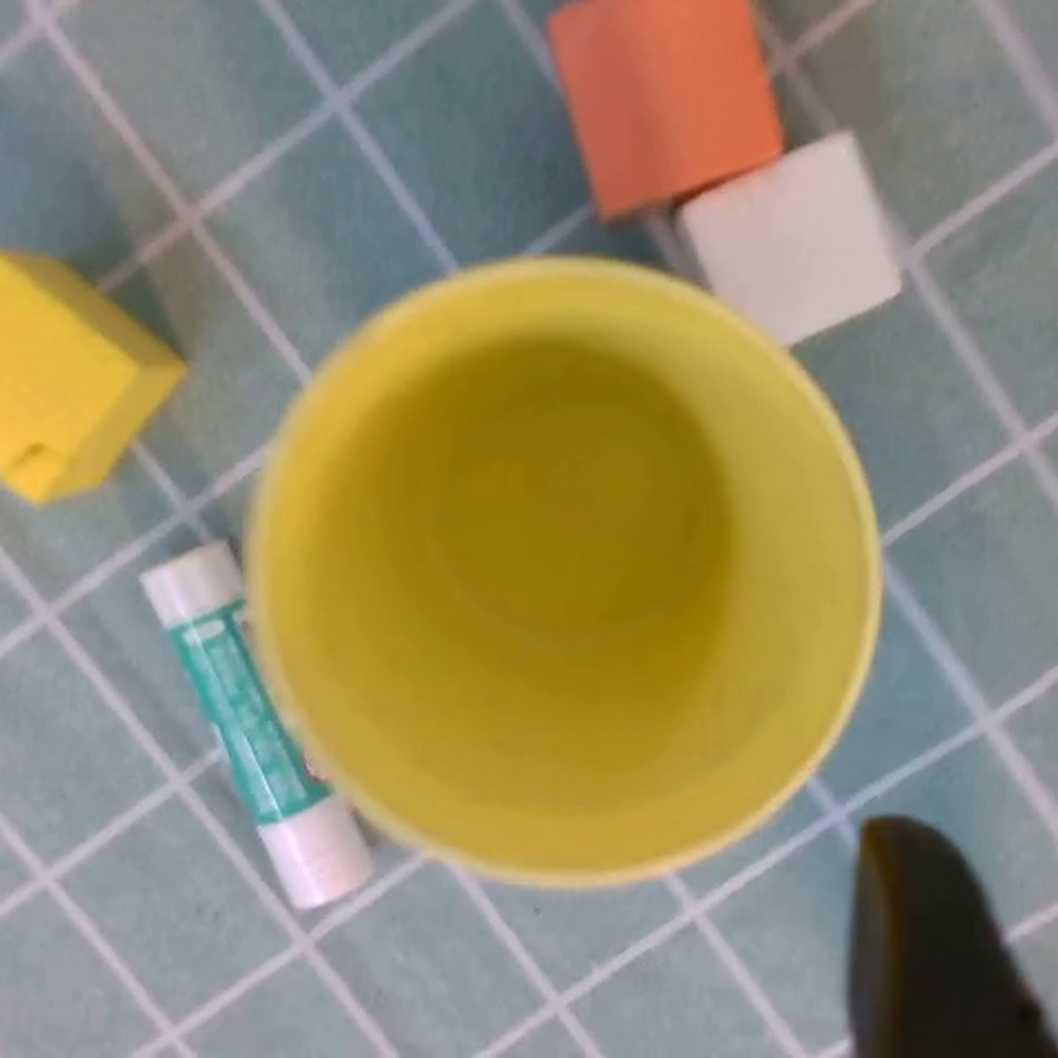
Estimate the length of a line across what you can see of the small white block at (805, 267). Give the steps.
Physical span: about 3.3 cm
Opposite edges: (760, 169), (832, 325)
Apparent span = sqrt((832 - 760)^2 + (325 - 169)^2) = 172 px
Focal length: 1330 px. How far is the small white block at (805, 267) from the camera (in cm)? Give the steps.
Distance from the camera = focal length * physical span / apparent span = 1330 * 3.3 / 172 = 25.5 cm
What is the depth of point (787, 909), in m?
0.314
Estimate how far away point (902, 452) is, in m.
0.294
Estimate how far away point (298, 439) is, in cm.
19.1
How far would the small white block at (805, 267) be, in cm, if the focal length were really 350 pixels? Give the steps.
Distance from the camera = focal length * physical span / apparent span = 350 * 3.3 / 172 = 6.7 cm
